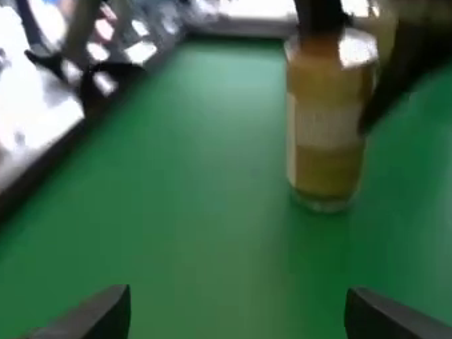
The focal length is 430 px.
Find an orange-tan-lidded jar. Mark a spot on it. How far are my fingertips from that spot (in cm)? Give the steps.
Where the fingertips would meet: pixel (240, 305), depth ≈ 11.0 cm
Orange-tan-lidded jar: pixel (331, 59), depth ≈ 27.2 cm
Forward = object depth − fingertip depth = 27.2 − 11.0 = 16.2 cm
Right of the fingertips ≈ 7.3 cm
Down from the fingertips ≈ -12.7 cm
Total distance = √(forward² + right² + down²) = √(16.2² + 7.3² + (-12.7)²) = 21.8 cm
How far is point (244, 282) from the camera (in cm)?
28.7
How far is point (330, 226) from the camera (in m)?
0.321
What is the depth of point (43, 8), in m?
2.716
